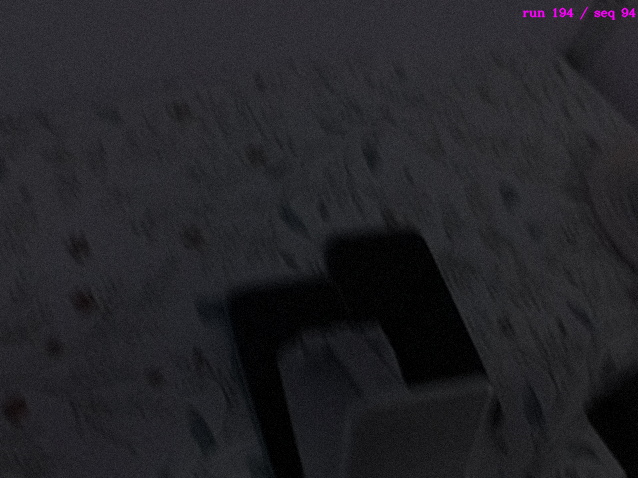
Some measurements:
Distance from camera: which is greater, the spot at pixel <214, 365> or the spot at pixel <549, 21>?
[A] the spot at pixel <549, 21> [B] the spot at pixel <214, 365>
[A] the spot at pixel <549, 21>
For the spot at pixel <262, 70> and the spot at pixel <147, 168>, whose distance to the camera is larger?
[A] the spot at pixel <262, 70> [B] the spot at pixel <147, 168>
[A] the spot at pixel <262, 70>
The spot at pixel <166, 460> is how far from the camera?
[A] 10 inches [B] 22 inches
[A] 10 inches
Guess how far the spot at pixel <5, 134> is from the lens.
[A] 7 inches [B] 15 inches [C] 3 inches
[B] 15 inches
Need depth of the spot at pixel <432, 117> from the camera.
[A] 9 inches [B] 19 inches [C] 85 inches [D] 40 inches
[B] 19 inches
